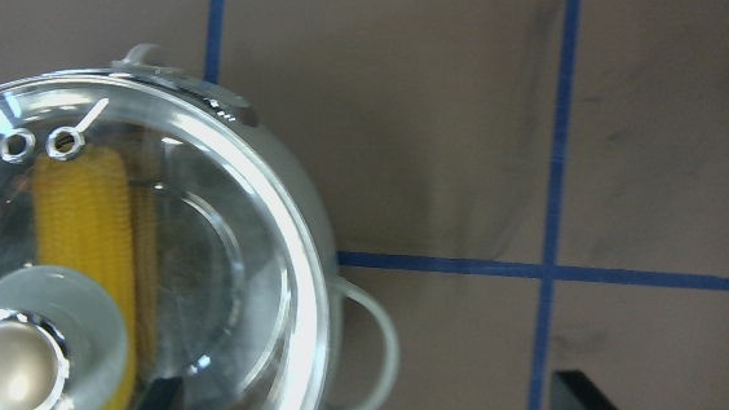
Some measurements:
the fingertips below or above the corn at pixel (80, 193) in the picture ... Below.
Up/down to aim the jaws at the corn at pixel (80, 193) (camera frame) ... Up.
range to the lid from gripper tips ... 199 millimetres.
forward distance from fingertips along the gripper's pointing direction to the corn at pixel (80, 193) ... 156 millimetres.
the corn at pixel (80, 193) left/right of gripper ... Left.
